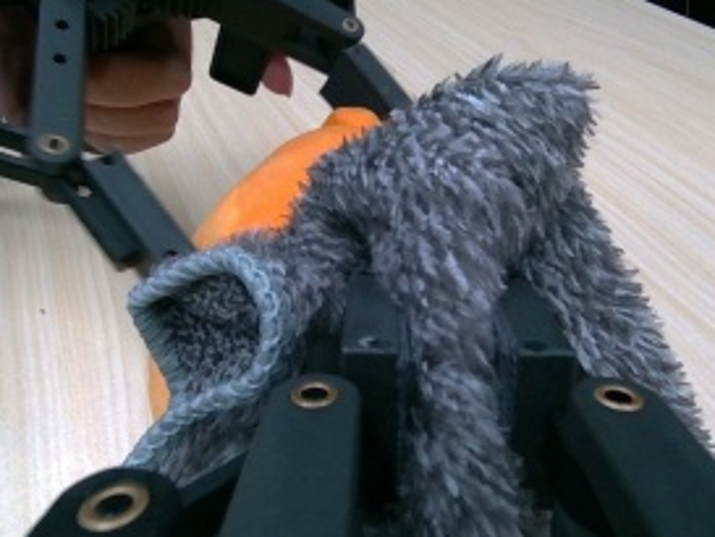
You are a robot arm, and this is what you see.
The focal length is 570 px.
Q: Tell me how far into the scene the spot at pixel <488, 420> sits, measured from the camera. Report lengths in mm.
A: 74
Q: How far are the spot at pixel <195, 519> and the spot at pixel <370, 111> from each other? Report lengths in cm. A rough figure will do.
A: 14
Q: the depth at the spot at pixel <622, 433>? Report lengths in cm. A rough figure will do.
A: 6
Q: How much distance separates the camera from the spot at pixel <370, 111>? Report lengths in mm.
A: 180
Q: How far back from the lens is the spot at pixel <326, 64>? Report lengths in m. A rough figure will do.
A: 0.18
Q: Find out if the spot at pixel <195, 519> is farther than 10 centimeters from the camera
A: no
